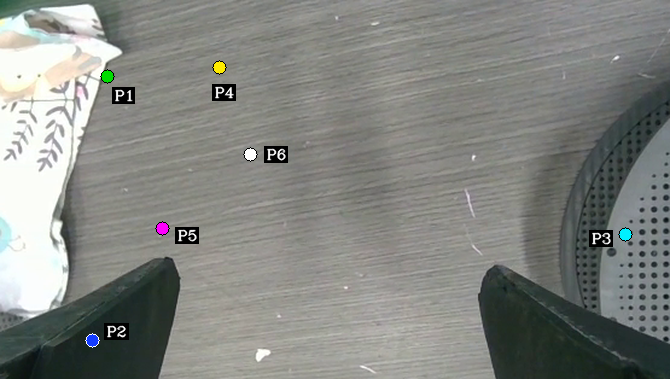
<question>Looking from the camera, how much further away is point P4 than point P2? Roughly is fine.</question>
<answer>21 centimeters</answer>
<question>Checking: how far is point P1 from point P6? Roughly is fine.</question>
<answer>10 centimeters</answer>
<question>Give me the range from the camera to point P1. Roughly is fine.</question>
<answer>32 centimeters</answer>
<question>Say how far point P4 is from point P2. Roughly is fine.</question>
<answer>23 centimeters</answer>
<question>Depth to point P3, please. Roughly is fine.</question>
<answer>21 centimeters</answer>
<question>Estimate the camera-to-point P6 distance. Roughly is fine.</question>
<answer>31 centimeters</answer>
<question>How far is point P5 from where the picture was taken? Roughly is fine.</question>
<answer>32 centimeters</answer>
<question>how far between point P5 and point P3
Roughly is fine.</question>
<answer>25 centimeters</answer>
